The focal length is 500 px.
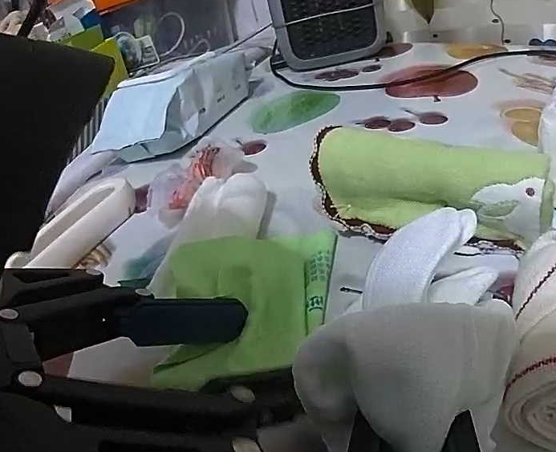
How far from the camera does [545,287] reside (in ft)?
0.434

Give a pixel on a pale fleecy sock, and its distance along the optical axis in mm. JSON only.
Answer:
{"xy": [411, 374], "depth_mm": 89}

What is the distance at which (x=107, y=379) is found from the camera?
0.732 ft

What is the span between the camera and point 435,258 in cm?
10.9

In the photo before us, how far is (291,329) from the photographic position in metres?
0.204

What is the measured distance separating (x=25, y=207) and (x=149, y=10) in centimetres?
69.1

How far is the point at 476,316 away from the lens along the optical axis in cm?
9.5

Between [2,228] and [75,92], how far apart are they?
0.085 ft

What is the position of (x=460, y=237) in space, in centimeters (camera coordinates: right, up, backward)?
(4.3, -0.2, -11.3)

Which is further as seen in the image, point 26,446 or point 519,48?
point 519,48

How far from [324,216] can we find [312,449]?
14.3 centimetres

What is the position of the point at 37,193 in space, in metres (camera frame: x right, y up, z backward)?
(-0.043, 0.007, -0.081)

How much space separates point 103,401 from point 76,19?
0.703 meters

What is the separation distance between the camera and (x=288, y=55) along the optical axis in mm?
523

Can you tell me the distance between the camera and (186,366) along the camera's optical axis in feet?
0.664

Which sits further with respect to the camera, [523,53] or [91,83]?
[523,53]

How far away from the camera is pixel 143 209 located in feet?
1.163

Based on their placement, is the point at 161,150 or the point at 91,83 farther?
the point at 161,150
